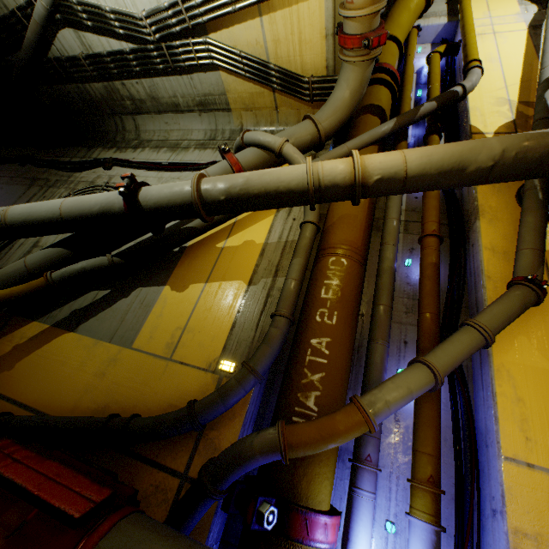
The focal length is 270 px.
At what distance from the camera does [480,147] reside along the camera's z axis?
9.60 feet

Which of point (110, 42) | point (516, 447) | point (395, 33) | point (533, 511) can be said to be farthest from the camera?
point (395, 33)

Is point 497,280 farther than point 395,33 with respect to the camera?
No

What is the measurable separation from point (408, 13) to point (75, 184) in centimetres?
945

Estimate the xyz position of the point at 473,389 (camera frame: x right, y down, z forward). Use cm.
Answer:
(231, 132, 318)

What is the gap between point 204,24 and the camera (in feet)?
15.8

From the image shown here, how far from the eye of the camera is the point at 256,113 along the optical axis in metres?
5.89

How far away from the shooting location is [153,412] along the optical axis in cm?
328

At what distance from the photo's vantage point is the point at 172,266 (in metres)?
4.47

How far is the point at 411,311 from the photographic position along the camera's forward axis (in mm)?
3807

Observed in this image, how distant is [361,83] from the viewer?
437 cm

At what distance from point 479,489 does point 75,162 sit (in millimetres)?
9399

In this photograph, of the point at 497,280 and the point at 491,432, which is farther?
the point at 497,280

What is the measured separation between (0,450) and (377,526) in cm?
347

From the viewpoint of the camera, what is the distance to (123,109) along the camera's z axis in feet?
22.3

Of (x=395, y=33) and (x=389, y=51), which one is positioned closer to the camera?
(x=389, y=51)

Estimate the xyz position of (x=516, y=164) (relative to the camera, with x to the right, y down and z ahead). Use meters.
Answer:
(2.55, -1.16, 2.89)

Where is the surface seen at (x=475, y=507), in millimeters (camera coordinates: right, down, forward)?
(1955, 2264, 2668)

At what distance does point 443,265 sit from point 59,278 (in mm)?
5515

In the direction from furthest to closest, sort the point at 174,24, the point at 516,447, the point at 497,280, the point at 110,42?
the point at 110,42
the point at 174,24
the point at 497,280
the point at 516,447

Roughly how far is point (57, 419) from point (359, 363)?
12.0 feet

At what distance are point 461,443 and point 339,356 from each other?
1524 mm

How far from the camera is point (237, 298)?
3.91 meters
